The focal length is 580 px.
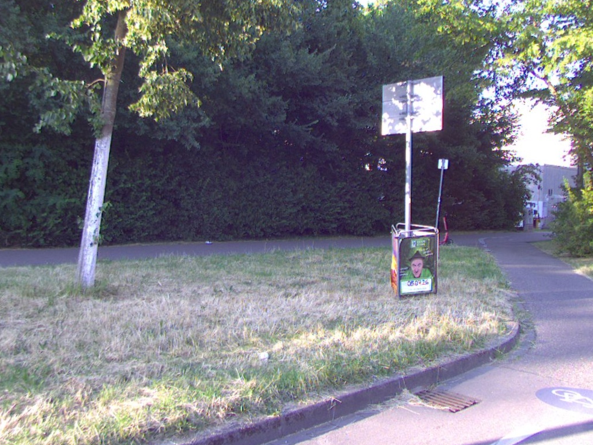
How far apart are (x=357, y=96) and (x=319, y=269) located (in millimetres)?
11000

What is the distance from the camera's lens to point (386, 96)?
9.14 m

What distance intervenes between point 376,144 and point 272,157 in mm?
5193

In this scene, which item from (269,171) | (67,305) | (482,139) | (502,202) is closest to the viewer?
(67,305)

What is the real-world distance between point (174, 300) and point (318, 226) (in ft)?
52.8

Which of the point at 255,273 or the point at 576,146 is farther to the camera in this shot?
the point at 576,146

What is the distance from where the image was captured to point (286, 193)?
21.6 metres

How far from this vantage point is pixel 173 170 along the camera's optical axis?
1820cm

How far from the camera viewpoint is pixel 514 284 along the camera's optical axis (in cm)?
1092

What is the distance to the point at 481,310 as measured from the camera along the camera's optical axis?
7.80 metres

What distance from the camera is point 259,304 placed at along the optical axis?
7.49m

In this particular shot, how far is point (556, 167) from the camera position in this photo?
61.6 meters

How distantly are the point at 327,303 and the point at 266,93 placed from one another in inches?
456

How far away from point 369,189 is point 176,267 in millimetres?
18422

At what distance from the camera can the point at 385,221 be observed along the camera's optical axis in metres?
25.6

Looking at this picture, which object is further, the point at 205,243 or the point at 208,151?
the point at 208,151

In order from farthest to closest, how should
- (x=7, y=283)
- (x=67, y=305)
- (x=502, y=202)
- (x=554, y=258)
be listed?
(x=502, y=202) > (x=554, y=258) > (x=7, y=283) > (x=67, y=305)

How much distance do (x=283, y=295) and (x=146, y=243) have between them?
10029 millimetres

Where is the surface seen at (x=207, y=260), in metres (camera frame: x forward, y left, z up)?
(12.31, 1.94, -0.78)

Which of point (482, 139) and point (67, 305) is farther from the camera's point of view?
point (482, 139)

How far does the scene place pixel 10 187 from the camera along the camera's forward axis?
14922 millimetres

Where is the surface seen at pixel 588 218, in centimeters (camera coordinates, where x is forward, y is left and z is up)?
(1775, -856, 14)

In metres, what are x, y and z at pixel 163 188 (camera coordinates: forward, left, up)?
(18.12, 4.26, 1.04)
